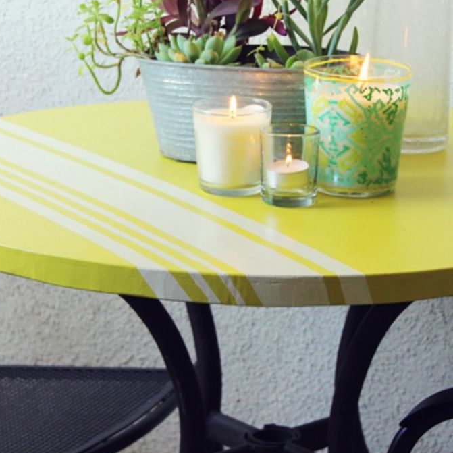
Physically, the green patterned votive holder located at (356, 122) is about 12 centimeters in length.
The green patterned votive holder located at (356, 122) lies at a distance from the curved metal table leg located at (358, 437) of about 58 centimeters.
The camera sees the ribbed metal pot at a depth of 153 centimeters.
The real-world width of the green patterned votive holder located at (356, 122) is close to 8 centimeters.
